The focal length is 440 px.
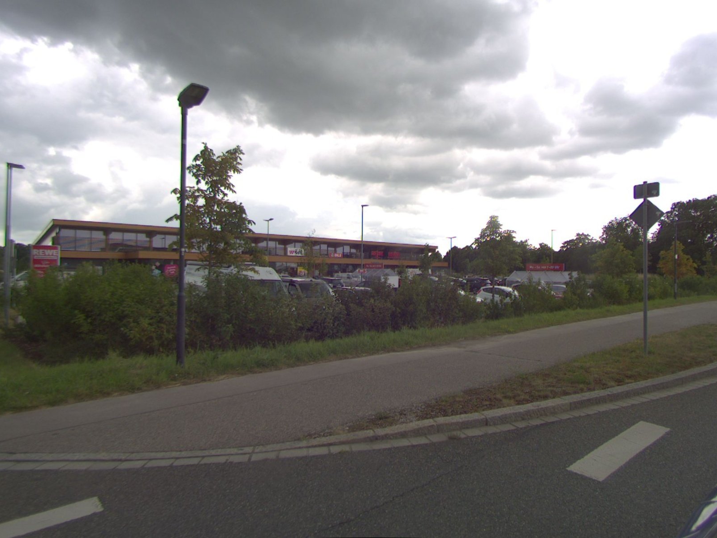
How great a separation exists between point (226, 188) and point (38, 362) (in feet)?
18.9

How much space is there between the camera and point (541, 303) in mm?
20067

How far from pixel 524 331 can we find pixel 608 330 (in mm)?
2176

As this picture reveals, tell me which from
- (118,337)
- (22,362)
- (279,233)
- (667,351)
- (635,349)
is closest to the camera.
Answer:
(667,351)

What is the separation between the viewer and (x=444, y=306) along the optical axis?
15710mm

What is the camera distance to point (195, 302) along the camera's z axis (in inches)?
398

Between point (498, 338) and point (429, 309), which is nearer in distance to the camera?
point (498, 338)

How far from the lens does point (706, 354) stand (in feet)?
22.5

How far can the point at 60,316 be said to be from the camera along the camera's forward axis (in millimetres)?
10470

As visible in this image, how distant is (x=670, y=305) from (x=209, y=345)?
63.5ft

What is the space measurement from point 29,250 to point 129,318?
2554cm

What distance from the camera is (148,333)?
9393mm

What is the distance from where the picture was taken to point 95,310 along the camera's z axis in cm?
997

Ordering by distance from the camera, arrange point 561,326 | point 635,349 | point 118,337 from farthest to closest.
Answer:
point 561,326 > point 118,337 > point 635,349

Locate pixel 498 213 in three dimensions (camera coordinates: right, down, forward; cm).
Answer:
(653, -247, 2048)

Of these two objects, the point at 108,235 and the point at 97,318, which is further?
the point at 108,235

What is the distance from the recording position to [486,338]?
1034cm

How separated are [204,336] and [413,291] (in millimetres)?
6336

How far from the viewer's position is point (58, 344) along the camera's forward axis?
10.6 metres

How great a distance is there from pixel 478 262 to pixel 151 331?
14.3 metres

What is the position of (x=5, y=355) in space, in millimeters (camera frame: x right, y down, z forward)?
(-7839, 1849, 10202)

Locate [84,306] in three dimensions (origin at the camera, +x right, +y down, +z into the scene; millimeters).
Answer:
(-6461, 861, 10734)
